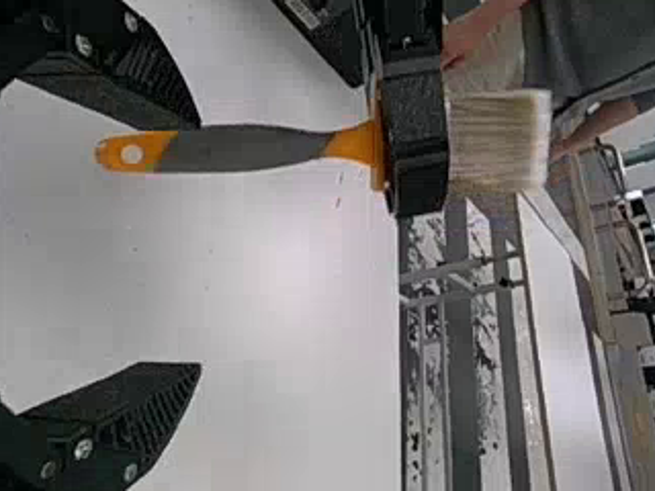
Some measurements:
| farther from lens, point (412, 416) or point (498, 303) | Point (498, 303). |
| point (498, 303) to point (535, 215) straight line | 5.8 ft. |
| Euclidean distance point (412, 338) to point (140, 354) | 6.1 ft. |
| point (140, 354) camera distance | 1.1 ft. |
